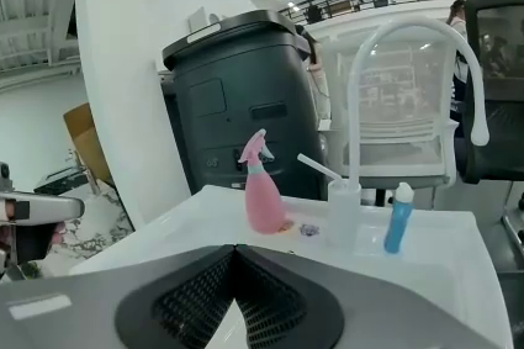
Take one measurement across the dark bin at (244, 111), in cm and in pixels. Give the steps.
Physical span ≈ 52.9 cm
Edge pixels: (179, 118), (313, 101)
Apparent span = √((313 - 179)² + (118 - 101)²) = 135 px
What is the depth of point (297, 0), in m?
4.695
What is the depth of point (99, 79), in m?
0.504
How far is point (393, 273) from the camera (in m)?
0.200
